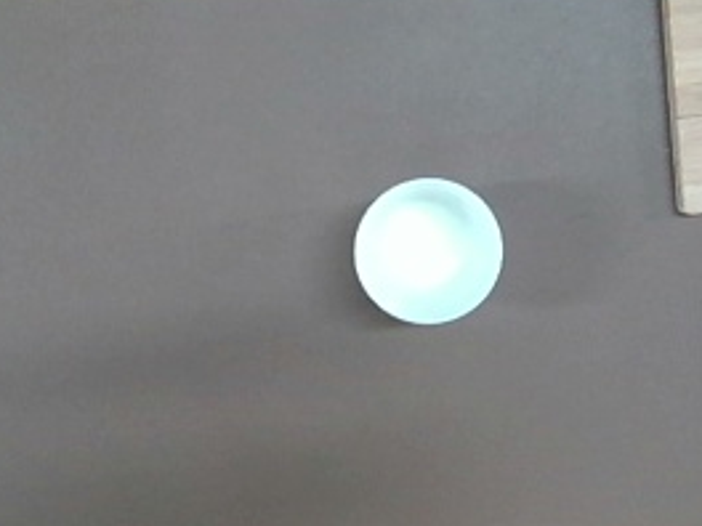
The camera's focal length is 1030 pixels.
The range from the camera to the point at 485,487 is 63 centimeters.
Along the camera's viewing axis, the point at 152,17 is 62 centimeters out.
The actual distance between the point at 224,301 and the point at 506,524 is close to 22 centimeters.
The point at 275,463 has a depth from the camera of 64 centimeters.
A straight line from the point at 152,17 to the point at 275,463 would be 28 centimeters long.
